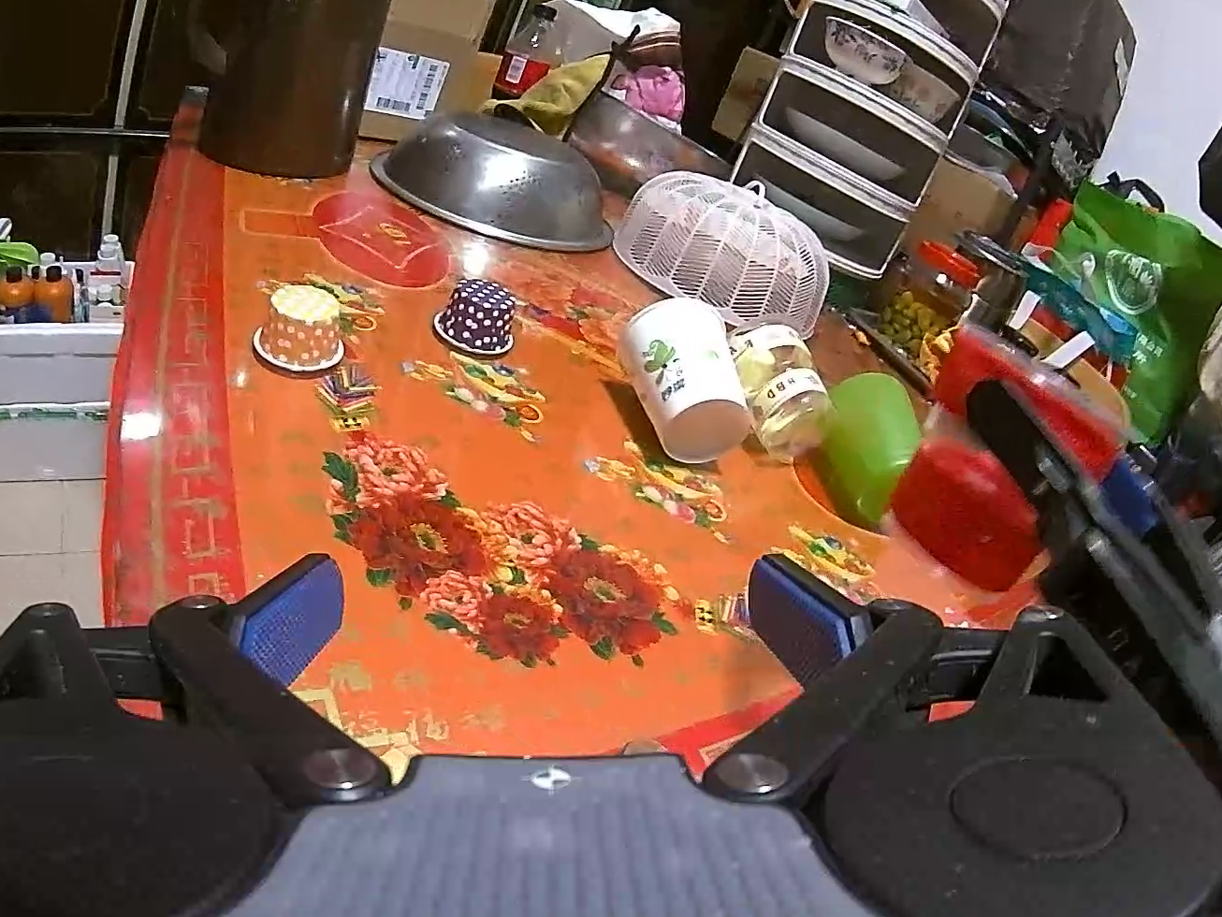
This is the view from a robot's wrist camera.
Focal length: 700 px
If the robot picked up the steel colander and carried it to the green cup at x=868, y=447, would that object end up farther from the camera or closer to it than where it started?
a: farther
b: closer

b: closer

Down or up in the picture: which way must the steel colander go to end up at the brown jug?
a: down
b: up

b: up

Going by the image alone, is the white paper cup at x=681, y=368 on the right or the left of the steel colander?
a: left
b: right

b: right

If the steel colander stays put, which way does the green cup at x=868, y=447 go to reach it, right or left?
a: left
b: right

a: left

To reach where the steel colander sits, must the white paper cup at x=681, y=368 move closer to the camera or farther from the camera?
a: farther
b: closer

a: farther

Please state how far the white paper cup at x=681, y=368 has to travel left/right, up/down and forward/back, in directions relative to the camera, to get to the brown jug at x=291, y=36.
a: right by 0.29 m; up by 0.30 m; forward by 0.12 m
b: right by 0.29 m; down by 0.30 m; forward by 0.12 m
c: left by 0.29 m; down by 0.30 m; forward by 0.12 m
d: left by 0.29 m; up by 0.30 m; forward by 0.12 m

d: left by 0.29 m; up by 0.30 m; forward by 0.12 m

